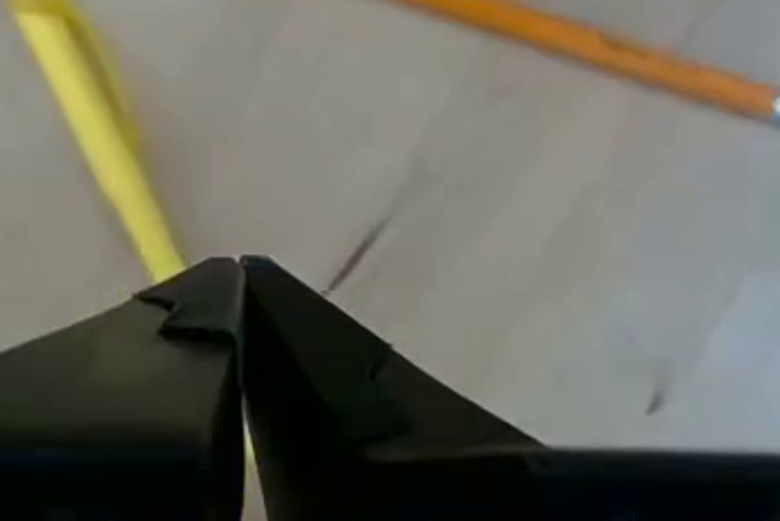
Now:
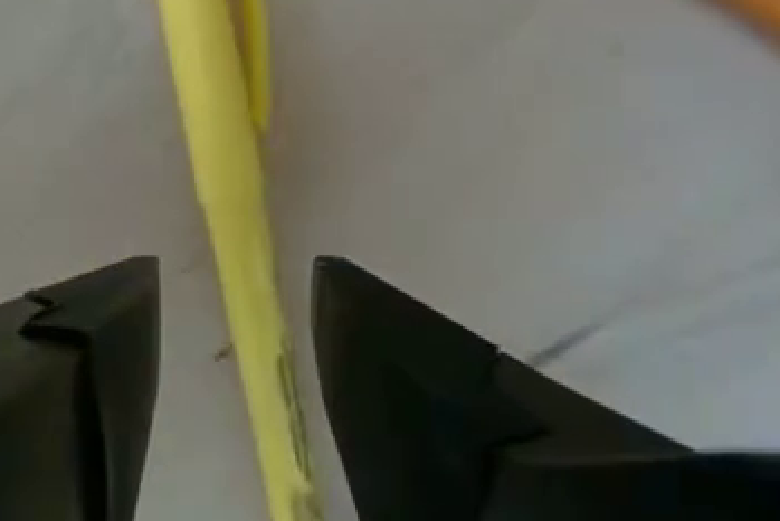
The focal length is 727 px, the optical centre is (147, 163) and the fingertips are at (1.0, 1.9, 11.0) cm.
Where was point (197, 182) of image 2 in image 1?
[101, 188]
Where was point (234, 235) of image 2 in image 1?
[134, 215]
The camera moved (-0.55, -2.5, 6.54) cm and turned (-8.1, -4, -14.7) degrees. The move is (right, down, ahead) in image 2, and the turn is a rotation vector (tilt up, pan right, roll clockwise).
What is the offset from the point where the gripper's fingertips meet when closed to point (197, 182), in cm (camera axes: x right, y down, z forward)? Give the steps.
Same point in image 1: (101, 188)
Lens distortion: small
Corrected for the turn = (101, 188) rotated by (8.1, 4, 14.7) degrees = (160, 80)
Parallax in y = 80 - 182 = -102 px
Pixels from centre = 80 - 163 = -83 px
Depth = (focal length · move down - pixels from centre · move ahead) / parallax = (727 · (-2.5) - (-83) · 6.54) / (-102) = (-1817.5 - (-542.82)) / (-102) = -1274.68 / (-102) = 12.5 cm
Right of the camera = (x - centre x) · depth / focal length = (197 - 147) · 12.5 / 727 = 0.9 cm
Down from the camera = (y - centre y) · depth / focal length = (182 - 163) · 12.5 / 727 = 0.3 cm
From the fingertips = (right, down, depth) - fingertips = (0.9, 0.3, 12.5) - (1.0, 1.9, 11.0) = (-0.1, -1.6, 1.5) cm
Would the fingertips close on that exact spot? no
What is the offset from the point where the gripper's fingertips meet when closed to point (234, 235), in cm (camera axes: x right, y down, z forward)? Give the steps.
Same point in image 1: (134, 215)
Lens distortion: small
Corrected for the turn = (134, 215) rotated by (8.1, 4, 14.7) degrees = (185, 115)
Parallax in y = 115 - 235 = -120 px
Pixels from centre = 115 - 163 = -48 px
Depth = (focal length · move down - pixels from centre · move ahead) / parallax = (727 · (-2.5) - (-48) · 6.54) / (-120) = (-1817.5 - (-313.92)) / (-120) = -1503.58 / (-120) = 12.5 cm
Right of the camera = (x - centre x) · depth / focal length = (234 - 147) · 12.5 / 727 = 1.5 cm
Down from the camera = (y - centre y) · depth / focal length = (235 - 163) · 12.5 / 727 = 1.2 cm
From the fingertips = (right, down, depth) - fingertips = (1.5, 1.2, 12.5) - (1.0, 1.9, 11.0) = (0.5, -0.7, 1.5) cm
Would the fingertips close on that exact spot? no
